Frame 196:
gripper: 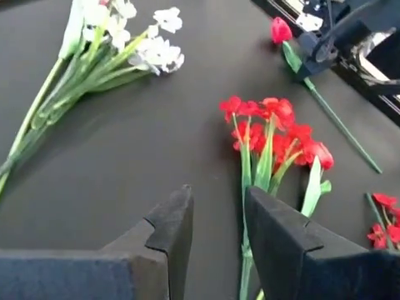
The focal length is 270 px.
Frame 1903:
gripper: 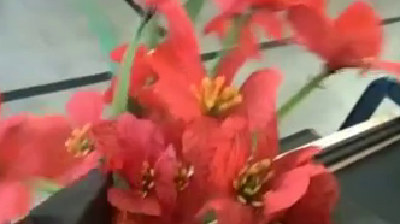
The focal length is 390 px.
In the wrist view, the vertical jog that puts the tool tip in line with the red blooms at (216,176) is 14 millimetres up.
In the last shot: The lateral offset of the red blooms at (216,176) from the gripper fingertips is 3 millimetres to the right.
